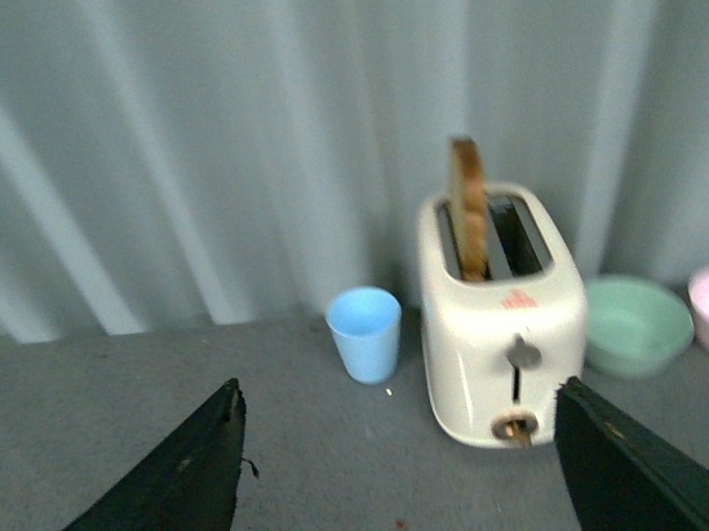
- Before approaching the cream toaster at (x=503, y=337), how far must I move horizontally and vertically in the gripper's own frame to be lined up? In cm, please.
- right 10.5 centimetres, then down 15.3 centimetres
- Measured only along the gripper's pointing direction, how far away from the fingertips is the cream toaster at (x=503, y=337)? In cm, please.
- 23.5 centimetres
